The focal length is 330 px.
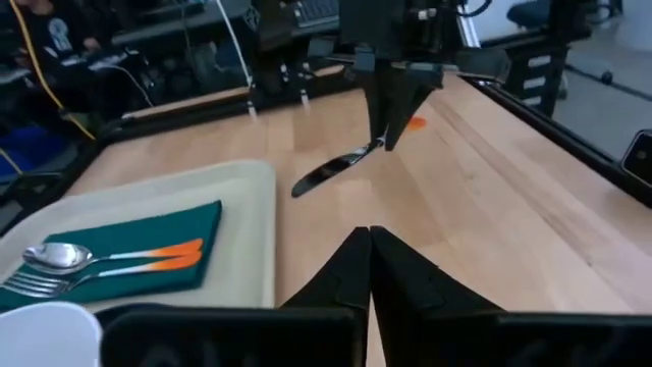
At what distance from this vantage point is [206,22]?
0.895 m

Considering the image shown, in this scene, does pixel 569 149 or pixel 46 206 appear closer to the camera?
pixel 569 149

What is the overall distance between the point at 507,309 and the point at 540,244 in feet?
0.268

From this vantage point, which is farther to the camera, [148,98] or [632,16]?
[632,16]

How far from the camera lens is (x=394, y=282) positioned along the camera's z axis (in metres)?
0.073

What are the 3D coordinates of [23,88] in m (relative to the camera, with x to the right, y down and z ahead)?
(-1.586, -0.512, 1.697)

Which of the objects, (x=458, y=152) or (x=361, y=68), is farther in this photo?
(x=458, y=152)

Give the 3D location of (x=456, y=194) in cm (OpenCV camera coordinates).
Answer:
(14.4, 0.8, 37.0)

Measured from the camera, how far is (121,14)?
0.930 meters

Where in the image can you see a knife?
[331, 170]

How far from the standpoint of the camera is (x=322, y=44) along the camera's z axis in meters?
0.328

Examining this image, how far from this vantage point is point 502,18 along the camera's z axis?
8.743 feet

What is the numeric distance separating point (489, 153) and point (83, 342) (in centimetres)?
45.0

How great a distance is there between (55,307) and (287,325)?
10.78 inches

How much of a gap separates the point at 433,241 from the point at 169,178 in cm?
37.0

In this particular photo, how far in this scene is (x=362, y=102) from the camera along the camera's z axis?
62.3 cm

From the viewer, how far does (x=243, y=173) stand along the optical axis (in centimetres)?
46.6

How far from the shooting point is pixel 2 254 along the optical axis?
402 mm
